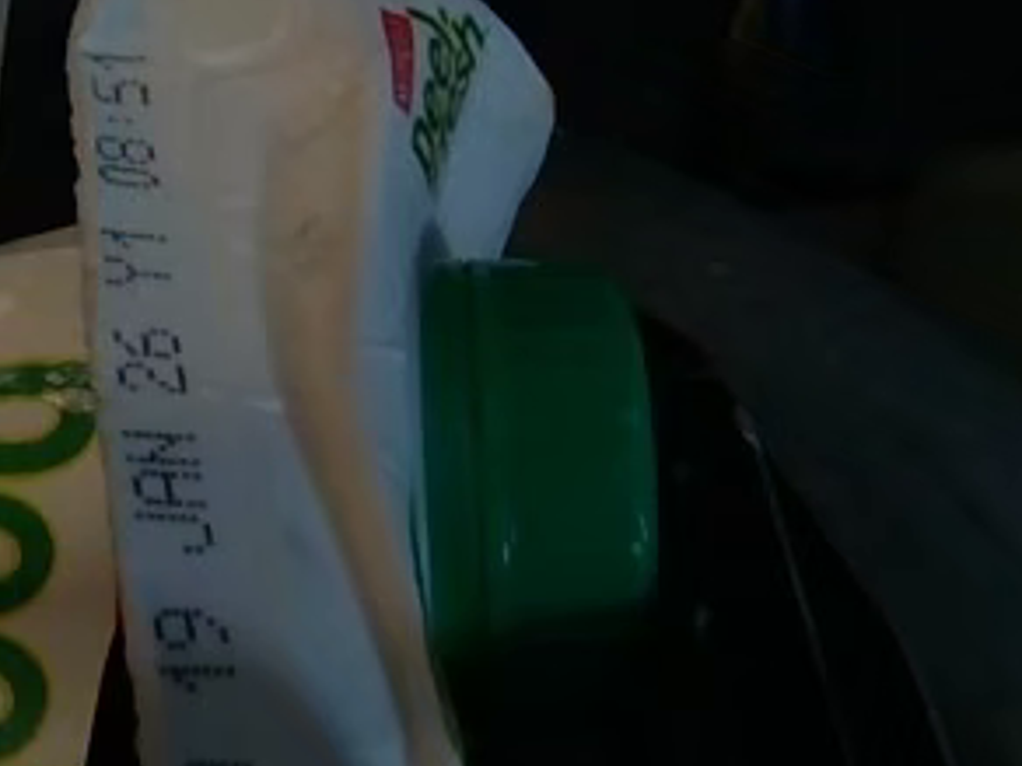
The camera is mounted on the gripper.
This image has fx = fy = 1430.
What is the length of the green cap located at [537, 540] at its widest or tallest, whichever is longer in centimeters? Round it. Just the number.

2

So how far away from us is the green cap located at [537, 540] in this picture in centimeters? Round it. Just the number.

7

